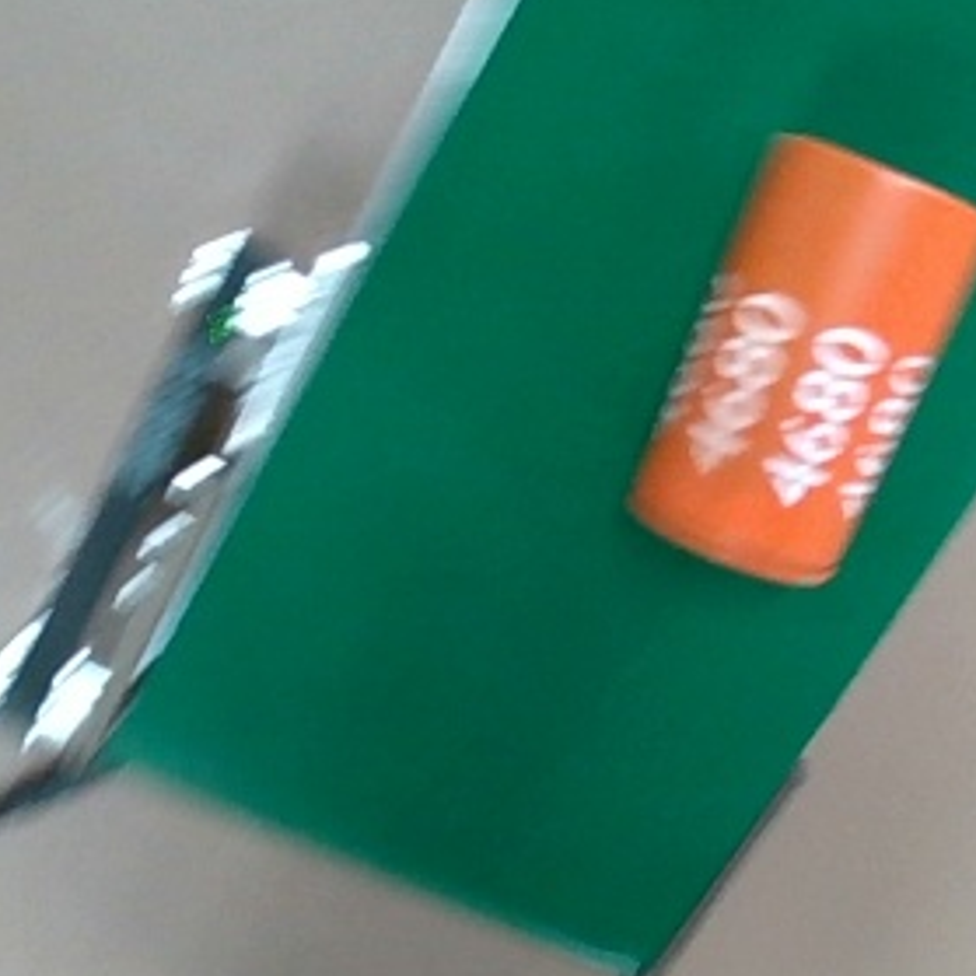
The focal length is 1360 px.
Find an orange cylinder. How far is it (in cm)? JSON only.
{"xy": [855, 260], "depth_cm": 26.3}
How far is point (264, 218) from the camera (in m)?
0.34
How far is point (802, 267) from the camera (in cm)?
26.7
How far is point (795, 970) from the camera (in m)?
0.45
